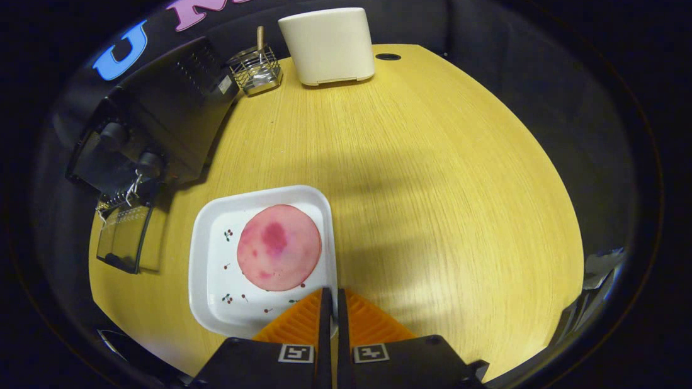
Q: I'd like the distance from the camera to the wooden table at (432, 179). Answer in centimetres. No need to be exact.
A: About 20 cm.
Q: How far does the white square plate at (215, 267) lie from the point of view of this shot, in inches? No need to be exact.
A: That's 7 in.
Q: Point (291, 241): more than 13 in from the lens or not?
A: nope
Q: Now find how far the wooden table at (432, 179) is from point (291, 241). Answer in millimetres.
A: 153 mm
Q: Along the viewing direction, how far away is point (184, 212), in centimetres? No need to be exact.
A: It's about 22 cm away.
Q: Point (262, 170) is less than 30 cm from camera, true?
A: yep
